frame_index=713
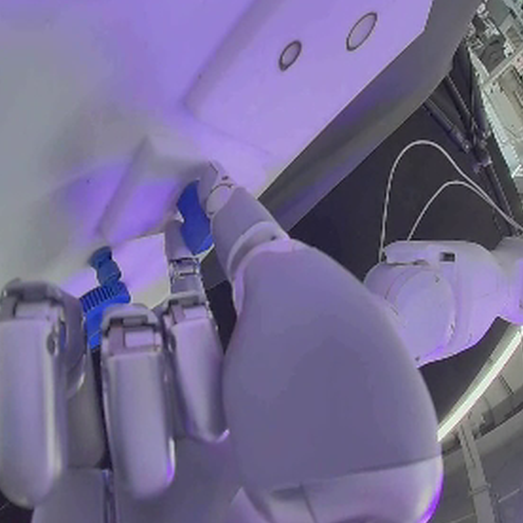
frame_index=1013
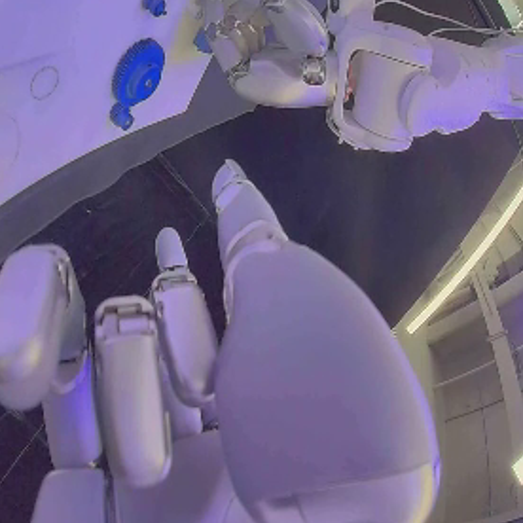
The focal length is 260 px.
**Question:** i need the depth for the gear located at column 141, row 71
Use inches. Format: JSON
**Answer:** {"answer_in": 8}

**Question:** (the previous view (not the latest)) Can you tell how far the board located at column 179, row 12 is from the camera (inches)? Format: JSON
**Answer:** {"answer_in": 2}

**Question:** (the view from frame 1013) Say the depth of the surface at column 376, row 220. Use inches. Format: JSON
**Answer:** {"answer_in": 42}

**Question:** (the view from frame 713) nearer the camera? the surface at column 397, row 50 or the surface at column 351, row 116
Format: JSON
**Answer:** {"answer": "surface at column 397, row 50"}

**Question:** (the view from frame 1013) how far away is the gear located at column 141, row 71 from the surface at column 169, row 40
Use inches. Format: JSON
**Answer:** {"answer_in": 2}

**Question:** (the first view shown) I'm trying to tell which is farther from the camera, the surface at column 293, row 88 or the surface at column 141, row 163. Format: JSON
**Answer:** {"answer": "surface at column 293, row 88"}

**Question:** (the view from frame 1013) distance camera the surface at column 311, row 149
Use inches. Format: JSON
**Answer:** {"answer_in": 38}

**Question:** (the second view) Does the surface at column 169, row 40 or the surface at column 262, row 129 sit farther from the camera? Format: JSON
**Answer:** {"answer": "surface at column 262, row 129"}

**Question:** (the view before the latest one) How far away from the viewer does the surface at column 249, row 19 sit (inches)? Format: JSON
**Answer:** {"answer_in": 3}

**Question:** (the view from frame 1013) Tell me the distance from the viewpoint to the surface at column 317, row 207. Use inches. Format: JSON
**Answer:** {"answer_in": 42}

